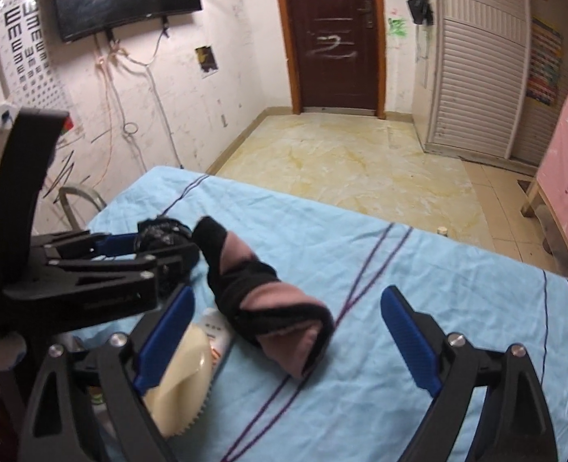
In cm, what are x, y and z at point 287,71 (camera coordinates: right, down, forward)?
(2.5, -149.8, 202.2)

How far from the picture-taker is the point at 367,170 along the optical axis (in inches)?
59.96

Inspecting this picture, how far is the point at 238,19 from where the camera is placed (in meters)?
1.51

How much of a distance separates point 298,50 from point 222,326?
242.0 centimetres

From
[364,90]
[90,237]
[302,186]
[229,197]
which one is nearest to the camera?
[90,237]

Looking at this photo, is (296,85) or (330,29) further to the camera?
(296,85)

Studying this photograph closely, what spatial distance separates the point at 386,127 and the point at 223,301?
222.9 cm

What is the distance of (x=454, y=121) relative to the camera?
1344 mm

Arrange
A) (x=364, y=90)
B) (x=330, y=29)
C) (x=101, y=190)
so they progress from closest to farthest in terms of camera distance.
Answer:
(x=101, y=190) → (x=330, y=29) → (x=364, y=90)

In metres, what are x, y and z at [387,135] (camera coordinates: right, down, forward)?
(0.849, -0.782, 1.827)

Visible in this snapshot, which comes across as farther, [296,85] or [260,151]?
[296,85]

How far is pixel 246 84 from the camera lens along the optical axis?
192.0 cm

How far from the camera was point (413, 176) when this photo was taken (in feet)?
4.68

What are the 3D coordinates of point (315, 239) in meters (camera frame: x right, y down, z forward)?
(0.025, 0.006, 0.195)

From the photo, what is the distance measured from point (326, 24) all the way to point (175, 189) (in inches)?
88.74

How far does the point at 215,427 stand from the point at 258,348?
59 mm

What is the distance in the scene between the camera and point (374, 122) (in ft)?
6.62

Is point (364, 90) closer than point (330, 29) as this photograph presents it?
No

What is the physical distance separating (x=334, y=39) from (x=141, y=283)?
238.2 centimetres

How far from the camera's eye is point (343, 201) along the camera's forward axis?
135.1 cm

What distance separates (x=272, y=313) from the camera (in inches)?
4.83

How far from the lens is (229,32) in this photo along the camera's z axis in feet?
4.81

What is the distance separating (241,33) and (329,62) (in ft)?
2.75
